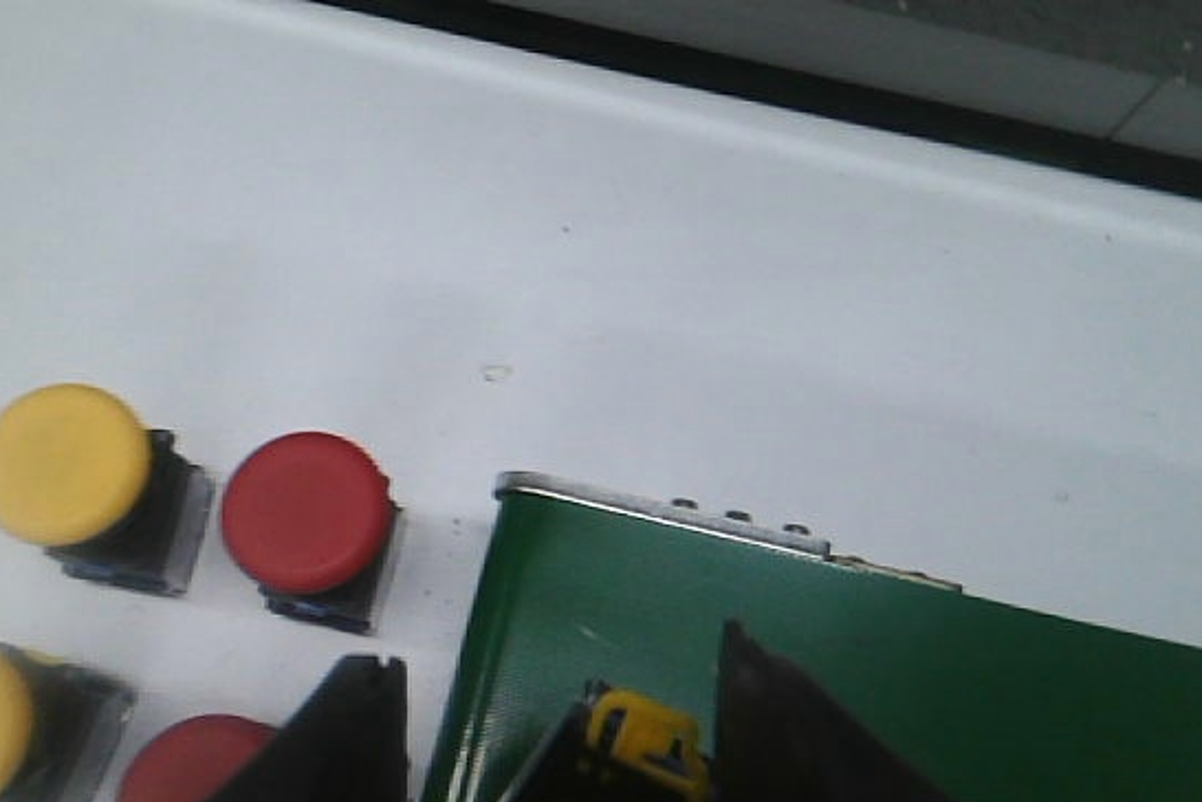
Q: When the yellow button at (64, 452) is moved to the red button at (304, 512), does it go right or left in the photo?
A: Right
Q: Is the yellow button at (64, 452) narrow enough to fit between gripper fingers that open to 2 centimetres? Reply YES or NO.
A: NO
